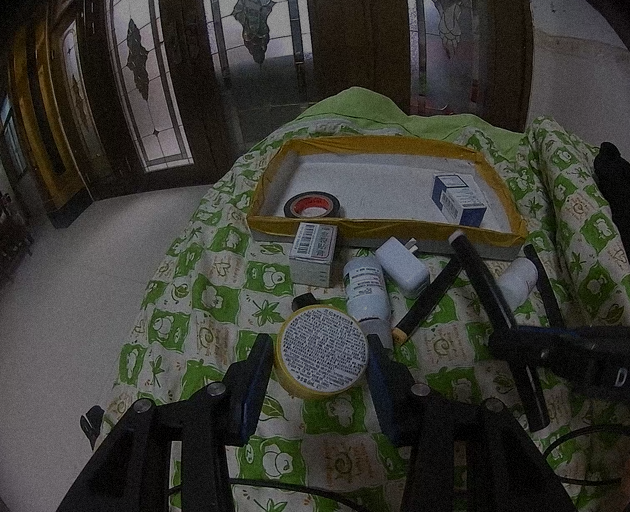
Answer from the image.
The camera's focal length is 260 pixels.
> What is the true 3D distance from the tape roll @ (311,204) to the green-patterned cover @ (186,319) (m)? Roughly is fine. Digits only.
0.19
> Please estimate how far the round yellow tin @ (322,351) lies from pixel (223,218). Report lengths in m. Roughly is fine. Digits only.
0.23
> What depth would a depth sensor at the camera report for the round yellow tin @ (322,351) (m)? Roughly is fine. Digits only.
0.10
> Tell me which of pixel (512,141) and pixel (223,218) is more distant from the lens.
pixel (512,141)
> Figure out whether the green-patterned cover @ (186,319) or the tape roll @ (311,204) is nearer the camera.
green-patterned cover
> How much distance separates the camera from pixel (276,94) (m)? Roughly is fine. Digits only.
1.05
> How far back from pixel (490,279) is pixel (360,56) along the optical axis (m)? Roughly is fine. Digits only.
0.70
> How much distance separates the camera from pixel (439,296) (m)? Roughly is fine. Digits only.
0.20
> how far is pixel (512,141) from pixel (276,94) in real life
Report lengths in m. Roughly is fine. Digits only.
1.04
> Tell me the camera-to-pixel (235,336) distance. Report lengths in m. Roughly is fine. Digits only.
0.18
